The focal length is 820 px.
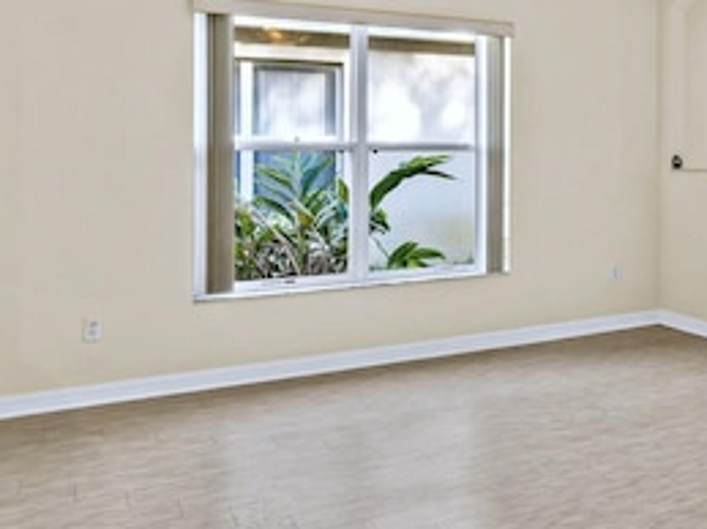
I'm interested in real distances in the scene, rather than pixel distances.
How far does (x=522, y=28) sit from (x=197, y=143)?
2.17 metres

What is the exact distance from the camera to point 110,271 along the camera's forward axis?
14.5 feet

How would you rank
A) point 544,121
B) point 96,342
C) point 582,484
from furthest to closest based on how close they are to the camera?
point 544,121 → point 96,342 → point 582,484

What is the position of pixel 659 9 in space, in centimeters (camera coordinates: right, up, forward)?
(220, 183, 547)

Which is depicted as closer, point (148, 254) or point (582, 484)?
point (582, 484)

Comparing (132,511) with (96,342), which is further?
(96,342)

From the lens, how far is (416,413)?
410cm

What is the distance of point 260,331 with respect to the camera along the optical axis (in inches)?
187

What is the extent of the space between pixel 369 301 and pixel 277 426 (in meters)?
1.18

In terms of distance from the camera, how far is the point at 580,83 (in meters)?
5.32

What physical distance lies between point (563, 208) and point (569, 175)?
226 mm

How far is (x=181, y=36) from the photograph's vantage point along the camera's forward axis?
14.3 feet

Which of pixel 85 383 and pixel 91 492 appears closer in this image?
pixel 91 492

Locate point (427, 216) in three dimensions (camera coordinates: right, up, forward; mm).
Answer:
(498, 319, 5346)

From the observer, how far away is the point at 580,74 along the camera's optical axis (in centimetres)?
531

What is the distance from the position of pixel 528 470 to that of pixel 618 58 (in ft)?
10.7

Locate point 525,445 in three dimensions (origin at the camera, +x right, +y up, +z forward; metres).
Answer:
(0.76, -0.78, 3.59)

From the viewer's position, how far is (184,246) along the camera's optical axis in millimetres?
4527

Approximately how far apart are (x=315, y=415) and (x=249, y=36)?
2.12 meters

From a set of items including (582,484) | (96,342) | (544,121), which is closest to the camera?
(582,484)

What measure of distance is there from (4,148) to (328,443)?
2.06 meters

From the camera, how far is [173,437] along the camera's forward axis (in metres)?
3.94

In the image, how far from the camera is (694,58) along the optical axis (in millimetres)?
5466
